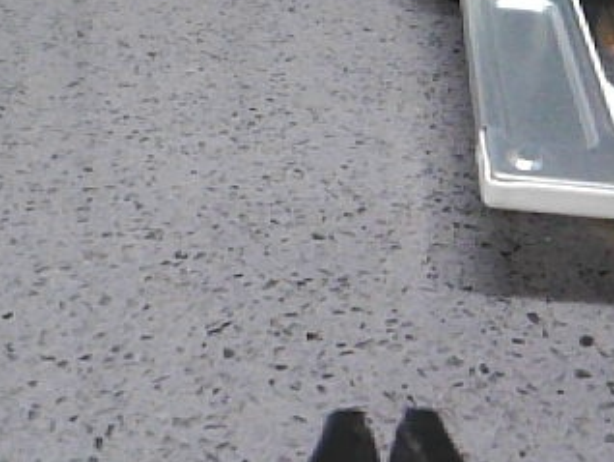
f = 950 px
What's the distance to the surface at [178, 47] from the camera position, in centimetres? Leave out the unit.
29.9
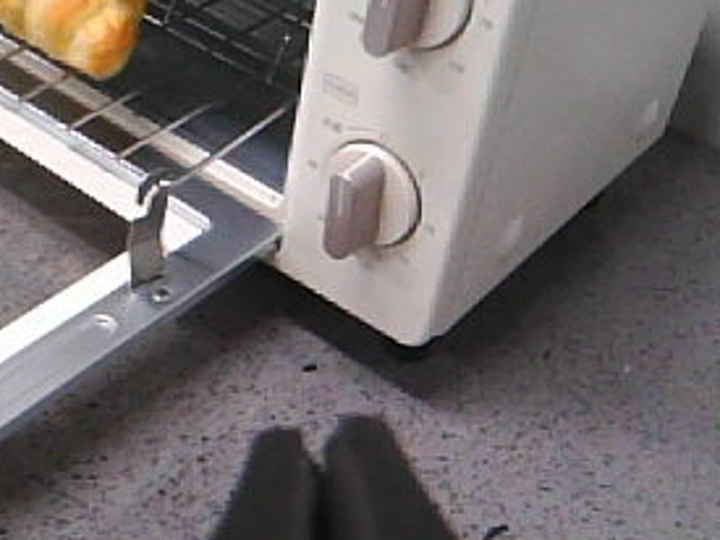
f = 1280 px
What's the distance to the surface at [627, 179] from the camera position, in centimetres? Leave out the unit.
60.9
